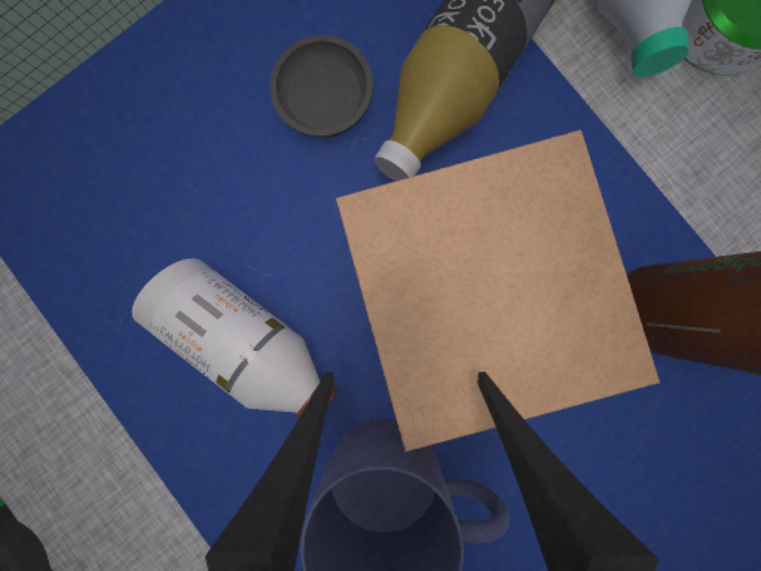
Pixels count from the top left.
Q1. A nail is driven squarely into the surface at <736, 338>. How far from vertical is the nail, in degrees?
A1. roughly 90°

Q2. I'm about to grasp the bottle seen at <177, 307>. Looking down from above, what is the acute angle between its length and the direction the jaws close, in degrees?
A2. roughly 37°

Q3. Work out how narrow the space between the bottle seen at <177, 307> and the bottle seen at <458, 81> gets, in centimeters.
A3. roughly 12.9 centimetres

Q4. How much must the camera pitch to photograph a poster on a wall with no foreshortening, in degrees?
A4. roughly 87°

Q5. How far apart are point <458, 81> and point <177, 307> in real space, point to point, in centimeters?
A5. roughly 22.0 centimetres

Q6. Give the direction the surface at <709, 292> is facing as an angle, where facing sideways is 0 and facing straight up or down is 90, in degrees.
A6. roughly 0°

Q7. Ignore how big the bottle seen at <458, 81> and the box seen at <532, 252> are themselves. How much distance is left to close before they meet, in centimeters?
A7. roughly 0.7 centimetres

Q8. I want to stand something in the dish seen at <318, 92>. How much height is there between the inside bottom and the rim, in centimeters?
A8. roughly 1.0 centimetres

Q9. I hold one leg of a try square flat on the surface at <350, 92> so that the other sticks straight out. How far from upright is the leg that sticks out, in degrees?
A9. roughly 0°

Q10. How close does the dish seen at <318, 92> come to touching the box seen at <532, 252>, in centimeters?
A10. roughly 6.5 centimetres

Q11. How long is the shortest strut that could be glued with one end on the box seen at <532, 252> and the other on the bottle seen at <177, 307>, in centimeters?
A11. roughly 3.6 centimetres

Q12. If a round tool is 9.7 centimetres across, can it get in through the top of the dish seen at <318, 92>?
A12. no

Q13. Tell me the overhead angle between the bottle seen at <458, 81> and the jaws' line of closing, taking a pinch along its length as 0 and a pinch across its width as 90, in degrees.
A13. roughly 58°

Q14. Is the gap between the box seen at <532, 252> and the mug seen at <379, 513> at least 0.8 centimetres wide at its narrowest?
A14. no

